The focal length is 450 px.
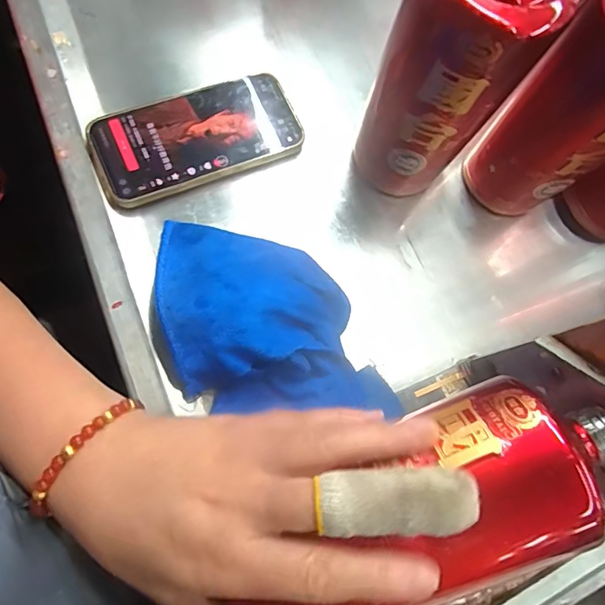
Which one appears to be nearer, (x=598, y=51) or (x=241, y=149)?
(x=598, y=51)

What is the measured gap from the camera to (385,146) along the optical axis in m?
0.318

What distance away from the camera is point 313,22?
16.48 inches

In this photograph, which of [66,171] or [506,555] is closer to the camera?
[506,555]

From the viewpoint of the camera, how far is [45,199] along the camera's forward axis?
2.444ft

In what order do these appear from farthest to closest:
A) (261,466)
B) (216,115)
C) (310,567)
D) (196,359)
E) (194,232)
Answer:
(216,115), (194,232), (196,359), (261,466), (310,567)

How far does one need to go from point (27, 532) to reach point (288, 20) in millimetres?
437

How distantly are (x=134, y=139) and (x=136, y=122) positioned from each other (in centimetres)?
1.5

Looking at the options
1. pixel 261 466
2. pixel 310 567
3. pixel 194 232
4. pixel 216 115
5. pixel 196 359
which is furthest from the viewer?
pixel 216 115

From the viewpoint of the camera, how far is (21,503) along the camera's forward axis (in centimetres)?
21.3

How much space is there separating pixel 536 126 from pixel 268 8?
27.0cm

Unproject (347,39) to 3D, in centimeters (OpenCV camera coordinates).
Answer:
(4.2, -24.4, 41.9)

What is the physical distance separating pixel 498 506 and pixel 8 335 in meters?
0.261

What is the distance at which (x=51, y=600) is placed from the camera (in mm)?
195

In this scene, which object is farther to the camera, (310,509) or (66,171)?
(66,171)

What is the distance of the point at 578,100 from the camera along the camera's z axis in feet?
0.887

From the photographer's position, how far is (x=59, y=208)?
755 mm

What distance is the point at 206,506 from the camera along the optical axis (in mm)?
192

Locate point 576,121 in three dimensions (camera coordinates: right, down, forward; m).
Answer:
(0.169, -0.112, 0.278)

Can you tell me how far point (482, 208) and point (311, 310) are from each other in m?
0.197

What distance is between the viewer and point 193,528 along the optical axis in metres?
0.188

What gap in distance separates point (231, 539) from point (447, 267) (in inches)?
17.13

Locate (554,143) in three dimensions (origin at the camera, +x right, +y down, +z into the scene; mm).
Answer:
(165, -104, 295)
